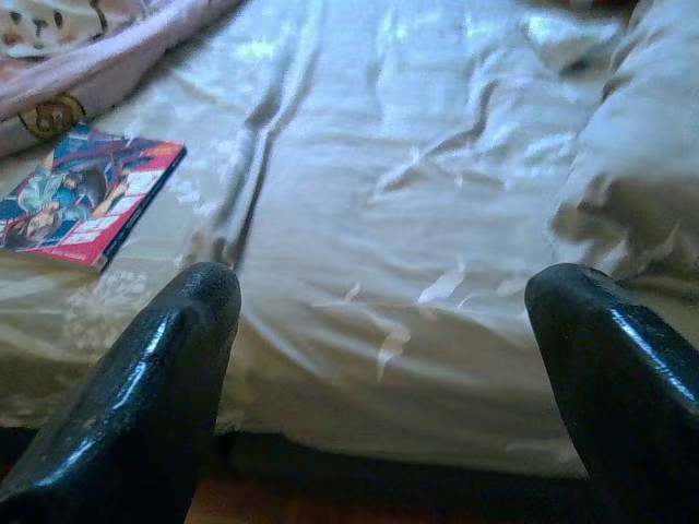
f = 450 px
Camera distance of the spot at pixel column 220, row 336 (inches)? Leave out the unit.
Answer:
3.5
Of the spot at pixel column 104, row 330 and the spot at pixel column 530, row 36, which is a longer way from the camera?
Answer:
spot at pixel column 530, row 36
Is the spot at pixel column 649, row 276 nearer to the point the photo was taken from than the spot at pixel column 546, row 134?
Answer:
Yes.
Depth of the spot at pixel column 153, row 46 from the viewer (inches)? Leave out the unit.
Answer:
27.4
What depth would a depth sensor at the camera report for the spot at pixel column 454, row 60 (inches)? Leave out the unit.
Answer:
29.4
